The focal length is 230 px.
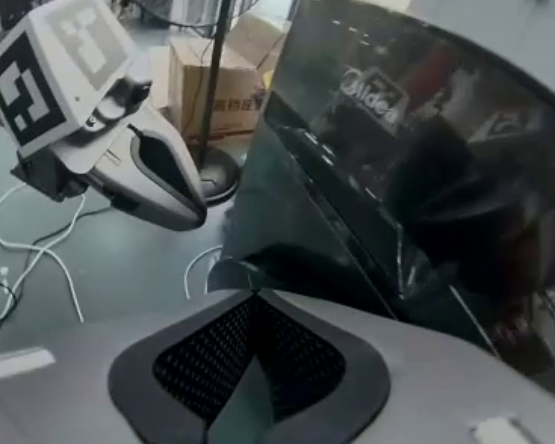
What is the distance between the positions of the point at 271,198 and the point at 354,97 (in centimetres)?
14.1

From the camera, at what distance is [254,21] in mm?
904

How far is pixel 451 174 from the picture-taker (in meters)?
0.099

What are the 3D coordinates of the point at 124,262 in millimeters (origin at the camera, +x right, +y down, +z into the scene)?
(-538, 160, 724)

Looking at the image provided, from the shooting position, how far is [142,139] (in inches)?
5.96

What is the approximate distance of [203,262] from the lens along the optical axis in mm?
821

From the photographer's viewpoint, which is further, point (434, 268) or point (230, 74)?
point (230, 74)

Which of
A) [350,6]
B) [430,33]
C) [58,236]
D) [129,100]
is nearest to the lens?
[430,33]

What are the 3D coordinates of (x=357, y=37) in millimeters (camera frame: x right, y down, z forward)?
(53, -113, 111)

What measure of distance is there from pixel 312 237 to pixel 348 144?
0.092 m

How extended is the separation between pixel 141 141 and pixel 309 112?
135 millimetres

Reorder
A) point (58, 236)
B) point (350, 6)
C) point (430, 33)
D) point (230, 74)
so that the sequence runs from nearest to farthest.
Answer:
point (430, 33)
point (350, 6)
point (58, 236)
point (230, 74)

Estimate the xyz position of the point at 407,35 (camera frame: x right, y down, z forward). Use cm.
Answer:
(7.3, -9.6, 8.9)

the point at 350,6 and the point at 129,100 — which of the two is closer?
the point at 350,6

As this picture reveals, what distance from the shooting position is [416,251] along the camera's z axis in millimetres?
126

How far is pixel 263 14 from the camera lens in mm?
939

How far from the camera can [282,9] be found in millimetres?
1200

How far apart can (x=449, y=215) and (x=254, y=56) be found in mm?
1177

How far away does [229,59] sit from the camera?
2.946ft

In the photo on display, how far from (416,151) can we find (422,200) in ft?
0.087

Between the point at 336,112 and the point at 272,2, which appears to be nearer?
the point at 336,112

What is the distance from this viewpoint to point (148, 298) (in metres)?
0.714

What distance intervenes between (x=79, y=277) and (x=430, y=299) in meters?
0.927
